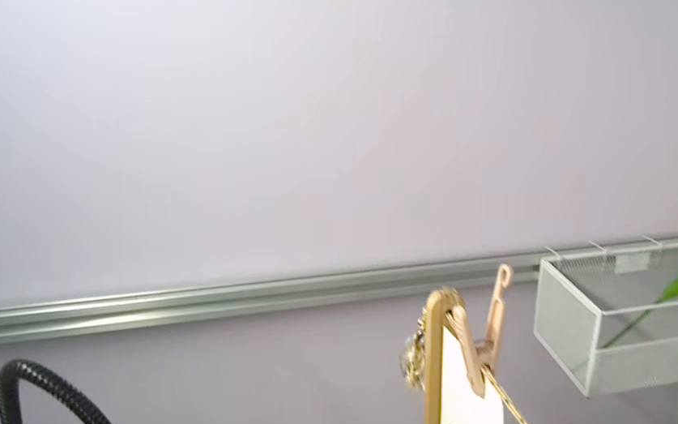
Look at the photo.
- the spot at pixel [286, 43] depth (from camera) (inches): 23.4
- the spot at pixel [163, 62] depth from viewpoint (inches): 23.2
- depth at the spot at pixel [310, 250] (inches): 25.1
- the spot at pixel [39, 208] depth value (inches): 23.9
- measured depth of the spot at pixel [339, 320] (inches): 25.7
- the spot at pixel [39, 208] / the spot at pixel [658, 82] distance (inches): 27.4
- depth reading for the spot at pixel [658, 82] (inches): 25.1
